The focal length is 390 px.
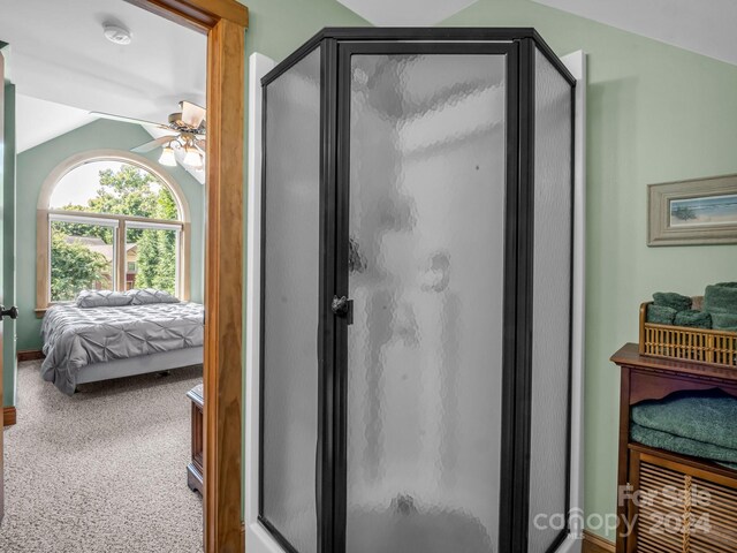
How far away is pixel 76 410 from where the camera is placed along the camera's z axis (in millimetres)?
3166

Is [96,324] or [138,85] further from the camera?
[96,324]

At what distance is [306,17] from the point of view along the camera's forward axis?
1.65 meters

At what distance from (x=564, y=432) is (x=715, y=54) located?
1350 millimetres

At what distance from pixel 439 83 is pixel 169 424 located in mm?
2995

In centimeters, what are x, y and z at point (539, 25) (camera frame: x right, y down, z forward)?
(71, -104, 162)

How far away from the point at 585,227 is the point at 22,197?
20.3 ft

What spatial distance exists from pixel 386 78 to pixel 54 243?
234 inches

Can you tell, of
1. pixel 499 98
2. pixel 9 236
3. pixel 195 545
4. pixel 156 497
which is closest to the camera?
pixel 499 98

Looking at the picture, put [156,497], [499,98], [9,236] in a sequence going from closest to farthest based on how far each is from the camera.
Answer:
[499,98], [156,497], [9,236]

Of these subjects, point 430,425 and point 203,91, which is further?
point 203,91

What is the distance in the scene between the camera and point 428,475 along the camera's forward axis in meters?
1.18

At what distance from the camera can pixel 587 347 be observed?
4.98ft

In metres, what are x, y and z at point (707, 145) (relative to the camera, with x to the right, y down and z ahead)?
(1.11, -0.43, 1.27)

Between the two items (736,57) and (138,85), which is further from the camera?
(138,85)

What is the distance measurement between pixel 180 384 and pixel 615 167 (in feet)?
13.2

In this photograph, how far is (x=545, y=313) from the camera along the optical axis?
1.25 metres

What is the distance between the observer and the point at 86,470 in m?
2.25

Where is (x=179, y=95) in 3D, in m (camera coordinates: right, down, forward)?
(-1.58, -1.51, 3.24)

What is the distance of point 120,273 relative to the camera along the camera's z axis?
5797 mm

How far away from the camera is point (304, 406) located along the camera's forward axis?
1.28 m

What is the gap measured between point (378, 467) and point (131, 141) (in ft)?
20.4

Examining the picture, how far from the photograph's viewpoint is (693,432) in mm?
1086
